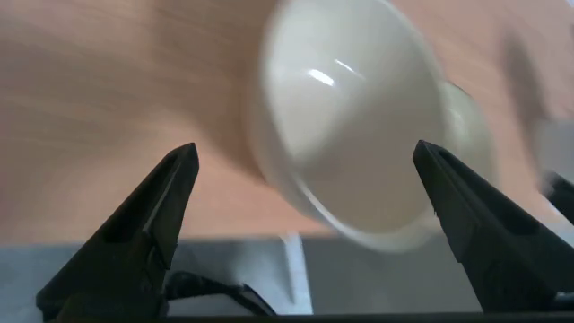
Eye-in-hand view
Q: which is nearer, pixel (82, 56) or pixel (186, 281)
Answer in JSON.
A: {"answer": "pixel (82, 56)"}
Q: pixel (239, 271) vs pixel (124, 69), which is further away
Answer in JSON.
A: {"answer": "pixel (239, 271)"}
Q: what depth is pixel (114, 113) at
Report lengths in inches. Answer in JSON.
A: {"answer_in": 7.0}
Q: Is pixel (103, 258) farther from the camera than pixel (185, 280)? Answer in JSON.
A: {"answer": false}
